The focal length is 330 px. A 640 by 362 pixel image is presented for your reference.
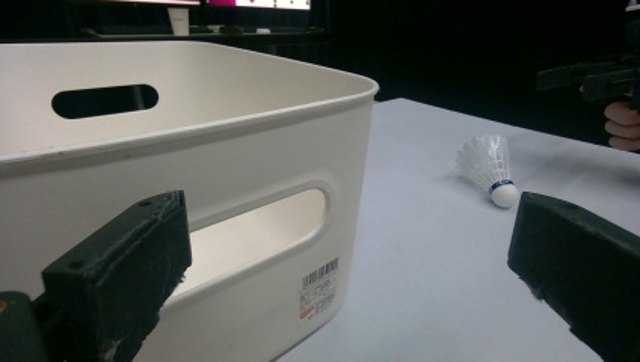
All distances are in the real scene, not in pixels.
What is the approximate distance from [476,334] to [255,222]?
0.621ft

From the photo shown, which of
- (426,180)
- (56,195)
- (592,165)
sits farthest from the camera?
(592,165)

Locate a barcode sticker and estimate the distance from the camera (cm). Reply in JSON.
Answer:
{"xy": [319, 290], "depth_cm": 17.8}

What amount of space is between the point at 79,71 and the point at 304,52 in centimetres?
157.9

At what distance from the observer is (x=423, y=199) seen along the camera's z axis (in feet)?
1.18

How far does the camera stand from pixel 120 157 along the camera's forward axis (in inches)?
3.37

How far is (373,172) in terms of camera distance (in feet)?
1.38

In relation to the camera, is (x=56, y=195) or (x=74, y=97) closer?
(x=56, y=195)

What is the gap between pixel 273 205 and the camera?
0.29 metres

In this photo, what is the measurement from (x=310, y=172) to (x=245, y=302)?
0.210ft

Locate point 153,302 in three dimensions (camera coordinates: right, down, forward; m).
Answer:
(-0.036, 0.026, 0.070)

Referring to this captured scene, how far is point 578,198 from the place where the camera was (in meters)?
0.37

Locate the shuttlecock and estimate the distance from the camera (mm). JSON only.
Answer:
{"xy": [488, 166], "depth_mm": 358}

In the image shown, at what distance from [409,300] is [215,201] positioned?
0.18m

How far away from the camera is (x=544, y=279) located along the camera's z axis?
0.08m

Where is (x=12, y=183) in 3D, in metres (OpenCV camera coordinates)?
(-0.071, 0.000, 0.075)

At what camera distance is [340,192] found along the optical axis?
15.3 centimetres

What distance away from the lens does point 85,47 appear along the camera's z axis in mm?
271

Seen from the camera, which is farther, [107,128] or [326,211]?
[107,128]
